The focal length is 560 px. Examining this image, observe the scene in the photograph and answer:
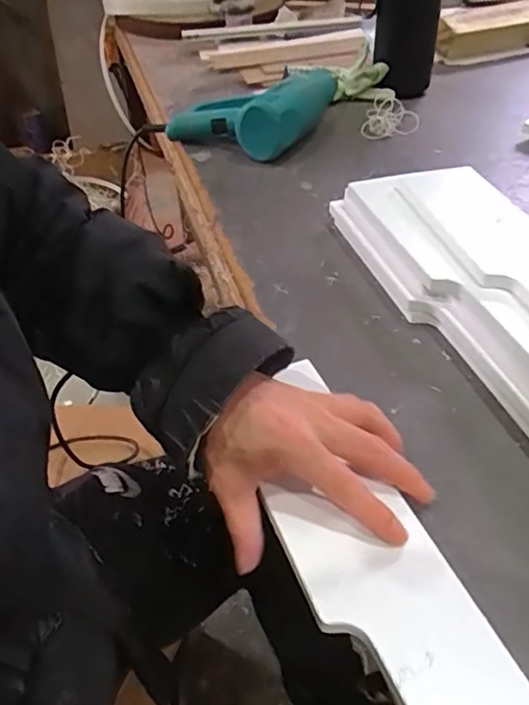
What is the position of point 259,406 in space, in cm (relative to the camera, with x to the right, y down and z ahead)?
(-0.3, 3.2, 33.4)

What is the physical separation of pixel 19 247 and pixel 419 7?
0.767m

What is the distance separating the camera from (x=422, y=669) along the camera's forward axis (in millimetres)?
277

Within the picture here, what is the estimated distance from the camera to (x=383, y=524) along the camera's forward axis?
12.73 inches

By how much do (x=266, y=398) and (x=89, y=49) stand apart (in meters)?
2.171

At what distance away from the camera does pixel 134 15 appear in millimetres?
1242

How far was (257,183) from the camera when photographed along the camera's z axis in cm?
70.9

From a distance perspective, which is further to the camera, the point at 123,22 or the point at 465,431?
the point at 123,22

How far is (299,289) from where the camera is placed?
544 mm

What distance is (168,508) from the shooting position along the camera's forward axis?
0.514m

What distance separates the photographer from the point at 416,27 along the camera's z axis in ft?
2.827

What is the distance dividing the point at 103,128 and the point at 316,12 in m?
1.368

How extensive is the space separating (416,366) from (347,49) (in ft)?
2.517

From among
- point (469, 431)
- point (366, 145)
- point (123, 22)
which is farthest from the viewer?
point (123, 22)

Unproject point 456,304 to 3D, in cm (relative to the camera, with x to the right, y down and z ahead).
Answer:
(16.0, -4.0, 46.5)

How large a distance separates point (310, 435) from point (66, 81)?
2.313 meters

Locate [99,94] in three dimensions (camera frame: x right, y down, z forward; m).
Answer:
(-0.642, -1.007, 2.170)

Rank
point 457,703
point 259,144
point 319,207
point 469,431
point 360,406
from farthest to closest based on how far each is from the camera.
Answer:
1. point 259,144
2. point 319,207
3. point 469,431
4. point 360,406
5. point 457,703

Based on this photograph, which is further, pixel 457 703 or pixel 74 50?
pixel 74 50

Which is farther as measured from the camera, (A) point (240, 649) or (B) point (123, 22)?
(B) point (123, 22)

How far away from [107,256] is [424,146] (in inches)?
22.84

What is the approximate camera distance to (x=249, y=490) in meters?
0.338

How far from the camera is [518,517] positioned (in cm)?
35.2
